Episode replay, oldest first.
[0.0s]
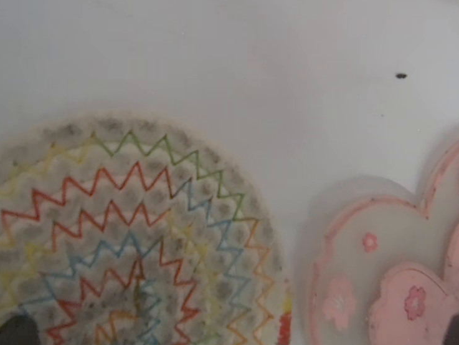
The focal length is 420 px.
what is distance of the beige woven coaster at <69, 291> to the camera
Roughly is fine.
109 millimetres.
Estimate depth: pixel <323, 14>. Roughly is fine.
Pixel <323, 14> sits about 144 millimetres away.
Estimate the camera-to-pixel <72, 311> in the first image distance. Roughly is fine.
110 millimetres.
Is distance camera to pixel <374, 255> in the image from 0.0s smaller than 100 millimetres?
No.
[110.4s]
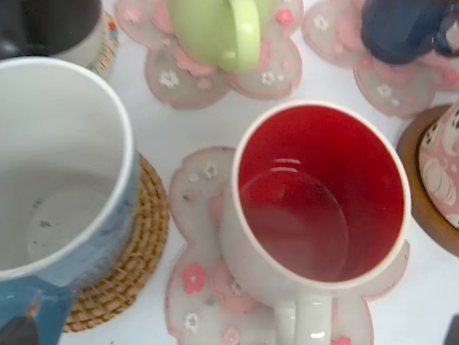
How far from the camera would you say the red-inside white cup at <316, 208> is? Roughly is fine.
About 274 millimetres.
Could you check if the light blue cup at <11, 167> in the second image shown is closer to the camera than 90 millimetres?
No.
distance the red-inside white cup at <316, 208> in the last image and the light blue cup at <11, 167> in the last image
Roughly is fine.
approx 176 millimetres
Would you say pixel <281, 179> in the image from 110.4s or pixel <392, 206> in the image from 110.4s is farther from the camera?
Pixel <281, 179> in the image from 110.4s is further away.
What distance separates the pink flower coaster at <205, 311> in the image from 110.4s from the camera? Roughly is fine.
Estimated at 251 millimetres.
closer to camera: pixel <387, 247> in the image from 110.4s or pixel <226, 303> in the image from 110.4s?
pixel <387, 247> in the image from 110.4s
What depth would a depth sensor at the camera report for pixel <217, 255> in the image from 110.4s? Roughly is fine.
263 millimetres from the camera.
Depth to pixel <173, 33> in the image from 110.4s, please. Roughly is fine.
Maybe 319 millimetres.
